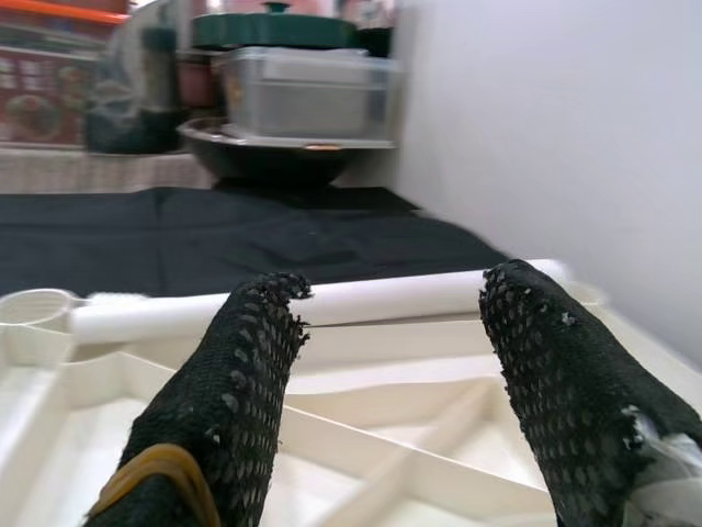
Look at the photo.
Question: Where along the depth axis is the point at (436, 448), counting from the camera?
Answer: 0.244 m.

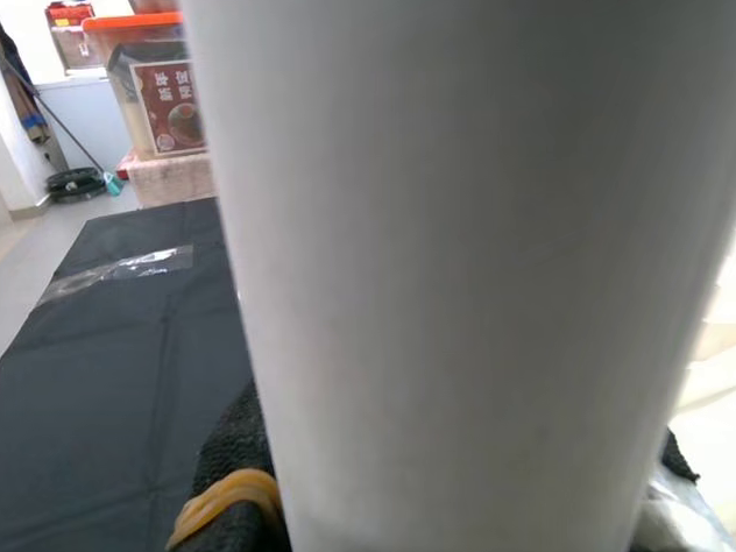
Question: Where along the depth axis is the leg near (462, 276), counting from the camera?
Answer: 0.049 m.

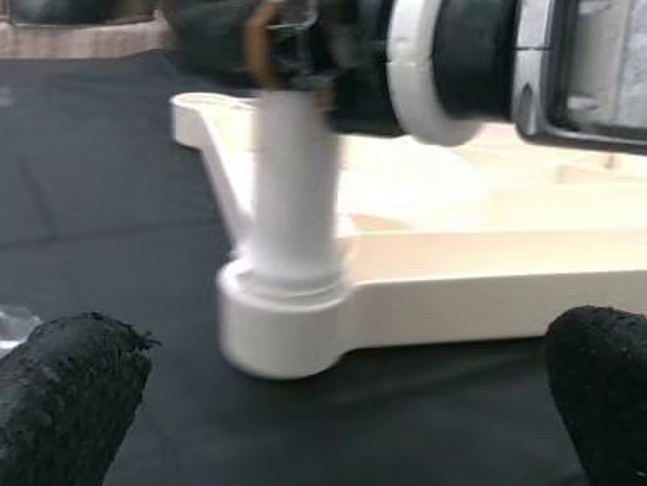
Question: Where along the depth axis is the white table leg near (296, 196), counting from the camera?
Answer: 0.247 m.

